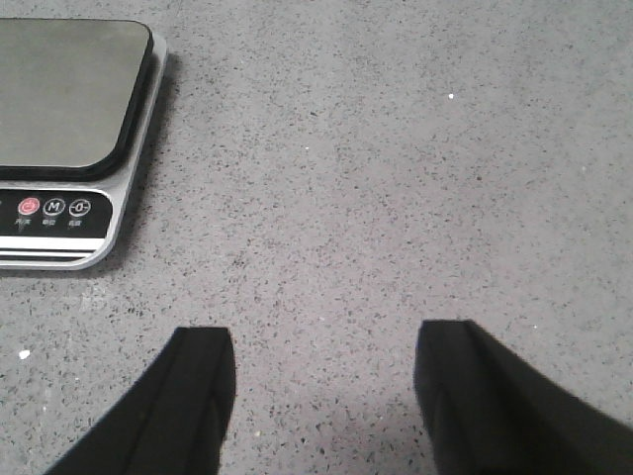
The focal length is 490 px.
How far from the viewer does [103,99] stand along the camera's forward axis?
0.31 meters

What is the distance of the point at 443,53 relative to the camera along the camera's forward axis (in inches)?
16.00

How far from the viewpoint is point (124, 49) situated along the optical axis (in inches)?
13.41

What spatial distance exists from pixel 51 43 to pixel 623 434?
38.8 centimetres

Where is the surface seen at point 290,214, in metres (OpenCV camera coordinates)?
(-0.015, -0.008, 0.311)

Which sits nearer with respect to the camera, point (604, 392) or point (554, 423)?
point (554, 423)

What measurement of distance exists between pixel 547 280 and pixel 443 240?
0.206 ft

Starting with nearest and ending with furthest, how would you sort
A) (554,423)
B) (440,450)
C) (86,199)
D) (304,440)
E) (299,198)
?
1. (554,423)
2. (440,450)
3. (304,440)
4. (86,199)
5. (299,198)

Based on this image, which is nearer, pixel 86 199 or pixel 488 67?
pixel 86 199

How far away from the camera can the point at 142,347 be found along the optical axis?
26.0 cm

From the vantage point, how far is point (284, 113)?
1.189ft

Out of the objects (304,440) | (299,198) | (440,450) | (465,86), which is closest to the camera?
(440,450)

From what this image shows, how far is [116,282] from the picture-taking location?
28.1 centimetres

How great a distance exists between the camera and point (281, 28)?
421 mm

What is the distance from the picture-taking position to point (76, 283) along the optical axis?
0.28m

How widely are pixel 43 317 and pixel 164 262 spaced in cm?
6.9

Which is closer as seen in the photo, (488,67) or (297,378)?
(297,378)

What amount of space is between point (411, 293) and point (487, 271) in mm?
49

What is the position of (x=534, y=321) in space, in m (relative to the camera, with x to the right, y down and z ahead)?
(0.123, 0.053, 0.273)

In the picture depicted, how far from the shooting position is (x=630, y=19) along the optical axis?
1.448 ft

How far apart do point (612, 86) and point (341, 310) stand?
0.29 m

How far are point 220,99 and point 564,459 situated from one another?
344 millimetres

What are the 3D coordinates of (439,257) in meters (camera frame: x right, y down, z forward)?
(0.076, 0.019, 0.295)
